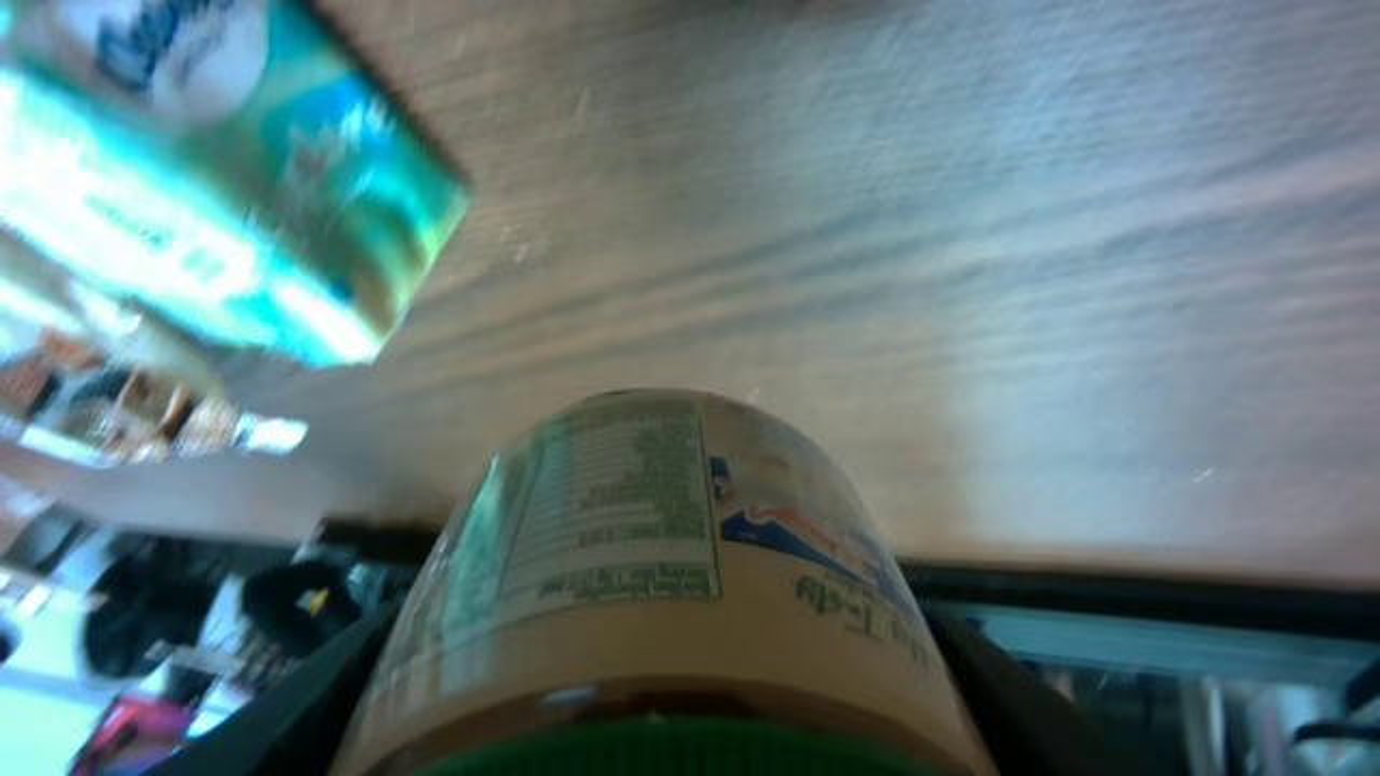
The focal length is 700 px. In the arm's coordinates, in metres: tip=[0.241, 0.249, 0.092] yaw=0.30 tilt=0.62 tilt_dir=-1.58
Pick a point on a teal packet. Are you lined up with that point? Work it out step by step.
Teal packet: pixel (223, 175)
Spot straight below the gripper: (787, 160)
Gap right in the image ~ -0.096 m
Gap up in the image ~ 0.014 m, ignoring height (the point only appears below the landing spot because of the viewpoint)
Image right, in the arm's axes = (cos(yaw), sin(yaw)) = (cos(0.30), sin(0.30)) = (0.955, 0.296)
Image up, in the arm's axes = (-sin(yaw), cos(yaw)) = (-0.296, 0.955)
Move = gap right * image right + gap up * image up = -0.096 * (0.955, 0.296) + 0.014 * (-0.296, 0.955) = (-0.096, -0.015) m
Target = tip + move = (0.241, 0.249) + (-0.096, -0.015) = (0.145, 0.234) m
Distance to move = sqrt((-0.096)**2 + (-0.015)**2) = 0.097 m
Lined up (within 0.02 m)? 0.097 >= 0.02, so no
